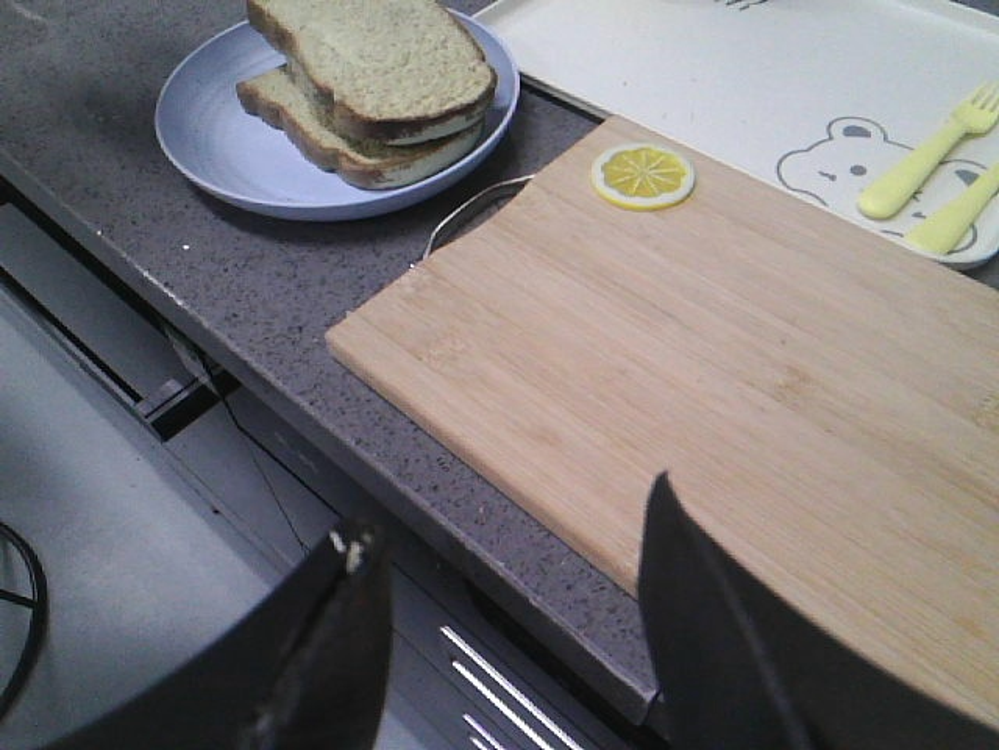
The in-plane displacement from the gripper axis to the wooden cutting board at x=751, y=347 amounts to 0.116 m to the right and 0.052 m down.
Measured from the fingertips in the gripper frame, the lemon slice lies 0.077 m to the right, 0.014 m up and 0.349 m forward.
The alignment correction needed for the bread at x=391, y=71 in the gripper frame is 0.066 m to the left and 0.069 m up.
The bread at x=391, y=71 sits 0.392 m from the gripper's fingertips.
